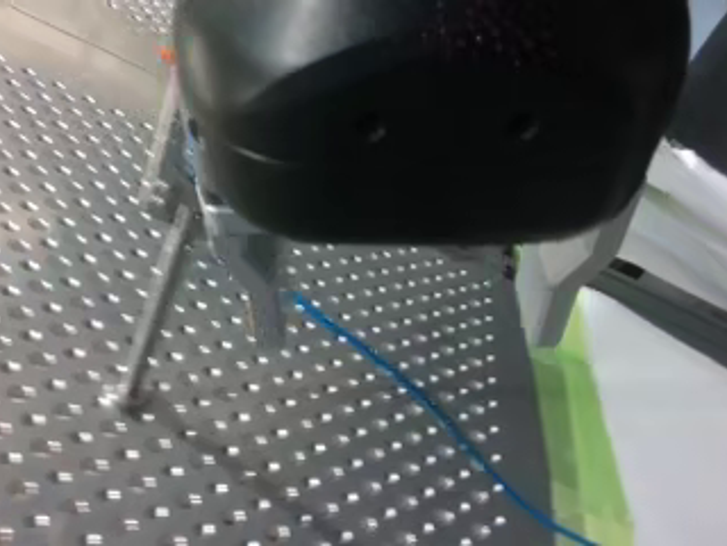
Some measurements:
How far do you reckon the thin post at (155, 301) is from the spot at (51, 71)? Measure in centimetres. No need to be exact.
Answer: Close to 27 centimetres.
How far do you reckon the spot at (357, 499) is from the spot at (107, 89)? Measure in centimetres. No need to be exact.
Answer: Close to 33 centimetres.
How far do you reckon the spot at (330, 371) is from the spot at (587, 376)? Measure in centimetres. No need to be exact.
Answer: Close to 20 centimetres.
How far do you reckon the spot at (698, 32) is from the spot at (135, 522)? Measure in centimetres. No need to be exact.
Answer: Close to 107 centimetres.
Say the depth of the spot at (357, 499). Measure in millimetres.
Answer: Looks like 322 millimetres.
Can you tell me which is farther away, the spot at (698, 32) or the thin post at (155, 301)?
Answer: The spot at (698, 32) is the more distant one.
